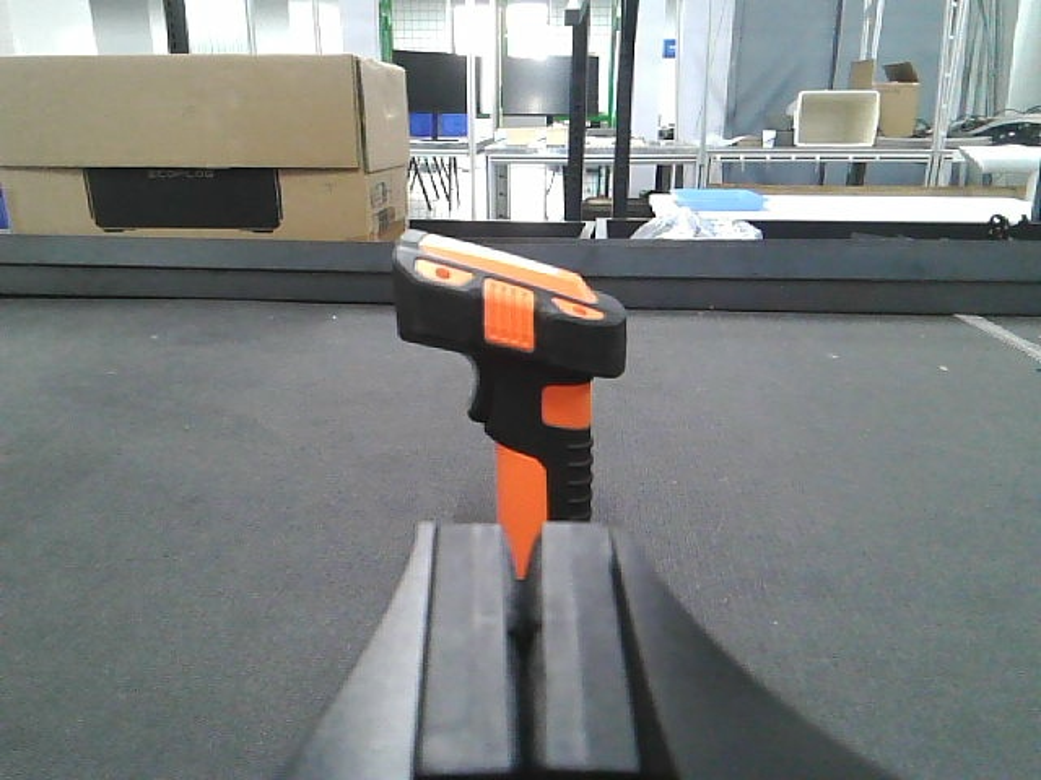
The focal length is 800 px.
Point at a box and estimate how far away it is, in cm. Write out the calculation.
Pixel: (168, 145)
Opposite edges: (204, 56), (204, 236)
Apparent size = 236 − 56 = 180 px
Actual size ≈ 21.8 cm
Depth = focal length × actual size ÷ apparent size = 800 × 21.8 ÷ 180 = 96.9 cm
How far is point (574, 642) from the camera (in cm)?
8.8
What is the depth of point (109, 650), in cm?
37.9
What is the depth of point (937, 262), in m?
0.92
